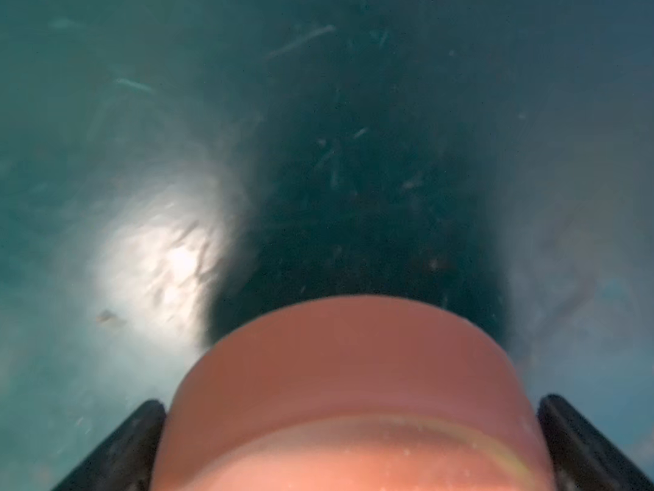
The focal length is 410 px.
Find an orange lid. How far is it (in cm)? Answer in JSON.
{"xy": [354, 452], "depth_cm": 7.0}
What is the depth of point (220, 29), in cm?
8.3
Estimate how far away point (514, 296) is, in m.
0.101
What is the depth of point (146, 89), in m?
0.087
